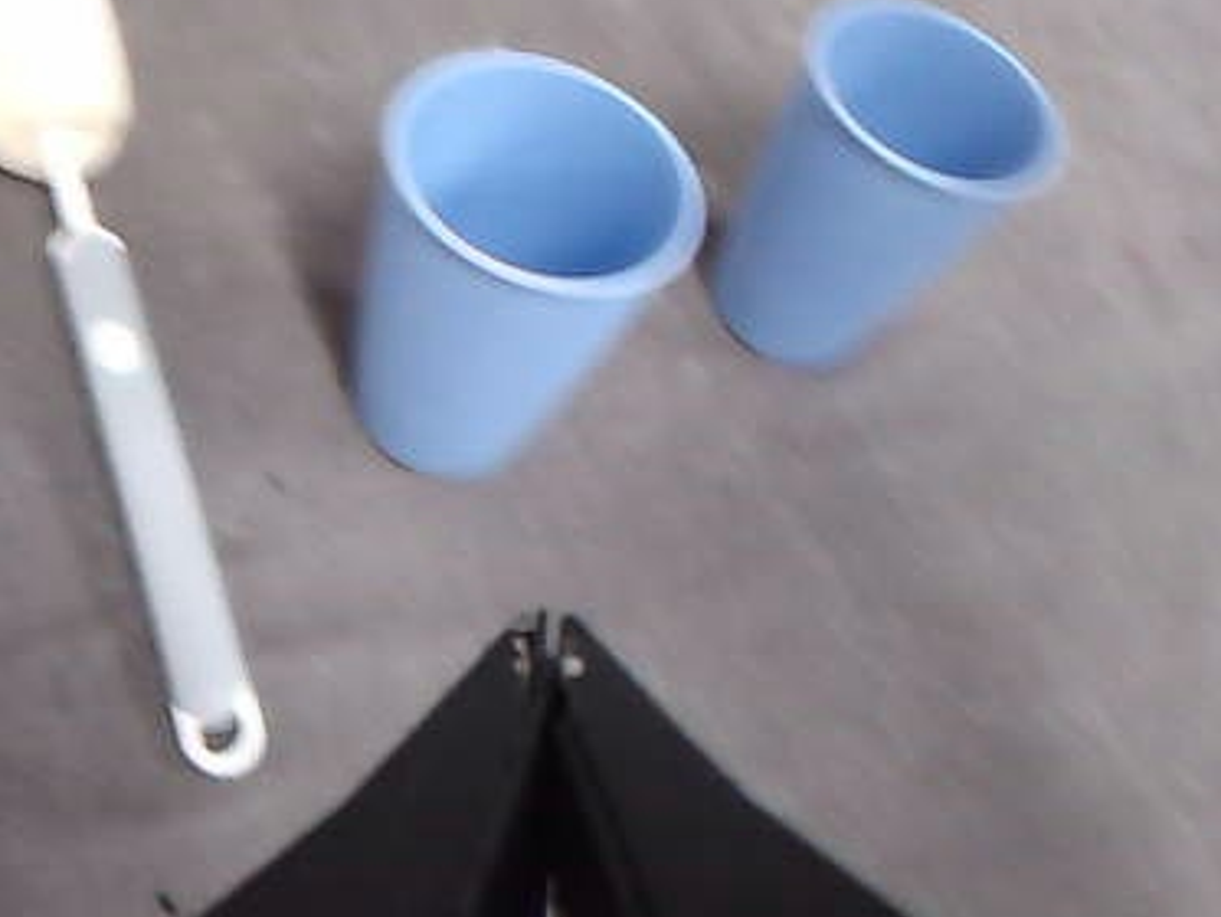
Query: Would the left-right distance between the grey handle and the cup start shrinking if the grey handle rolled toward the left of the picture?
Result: No
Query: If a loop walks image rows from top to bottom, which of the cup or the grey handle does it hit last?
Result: The grey handle
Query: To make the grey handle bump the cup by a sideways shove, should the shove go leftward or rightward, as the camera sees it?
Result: Rightward
